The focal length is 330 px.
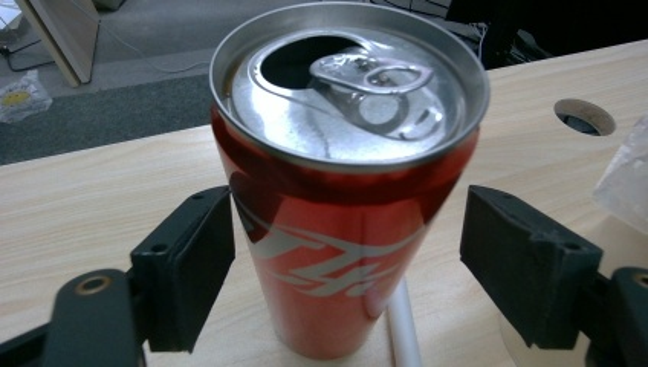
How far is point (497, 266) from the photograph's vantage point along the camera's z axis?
85 millimetres

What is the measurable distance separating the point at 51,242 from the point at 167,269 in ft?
0.624

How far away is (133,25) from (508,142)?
6.262 feet

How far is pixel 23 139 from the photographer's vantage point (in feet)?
3.716

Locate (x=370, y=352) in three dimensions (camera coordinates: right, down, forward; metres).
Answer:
(0.024, 0.085, 0.168)

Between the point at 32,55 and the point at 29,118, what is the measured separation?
17.10 inches

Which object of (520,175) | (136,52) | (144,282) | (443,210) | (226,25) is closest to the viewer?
(144,282)

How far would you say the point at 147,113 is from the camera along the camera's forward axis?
48.70 inches

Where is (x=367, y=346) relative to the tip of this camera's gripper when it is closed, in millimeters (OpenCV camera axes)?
(13, 76, 56)

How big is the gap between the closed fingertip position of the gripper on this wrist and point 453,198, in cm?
14.1

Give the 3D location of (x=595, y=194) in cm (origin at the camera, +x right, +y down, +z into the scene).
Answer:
(9.6, 0.4, 11.7)

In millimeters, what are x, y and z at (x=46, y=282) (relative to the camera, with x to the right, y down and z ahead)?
(-154, 55, 183)

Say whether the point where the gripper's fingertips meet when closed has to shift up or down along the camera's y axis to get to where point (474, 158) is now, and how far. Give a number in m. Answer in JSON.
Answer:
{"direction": "up", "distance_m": 0.027}

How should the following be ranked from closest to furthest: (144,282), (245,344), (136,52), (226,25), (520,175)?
1. (144,282)
2. (245,344)
3. (520,175)
4. (136,52)
5. (226,25)

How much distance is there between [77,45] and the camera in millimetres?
1309

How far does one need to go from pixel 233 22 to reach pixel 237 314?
1807mm

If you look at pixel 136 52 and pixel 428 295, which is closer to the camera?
pixel 428 295

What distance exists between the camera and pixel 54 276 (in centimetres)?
18.6

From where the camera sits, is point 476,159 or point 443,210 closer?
point 443,210

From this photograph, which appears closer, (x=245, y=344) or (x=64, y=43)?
(x=245, y=344)

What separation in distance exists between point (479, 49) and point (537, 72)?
1214 mm

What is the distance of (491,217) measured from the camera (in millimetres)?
86

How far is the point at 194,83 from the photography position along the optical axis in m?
1.360

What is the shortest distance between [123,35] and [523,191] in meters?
1.872

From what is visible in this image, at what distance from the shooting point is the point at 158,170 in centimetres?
23.6

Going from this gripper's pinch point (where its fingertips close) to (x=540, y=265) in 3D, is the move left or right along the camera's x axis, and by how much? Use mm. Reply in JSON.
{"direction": "right", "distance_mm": 36}

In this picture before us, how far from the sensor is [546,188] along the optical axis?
0.782ft
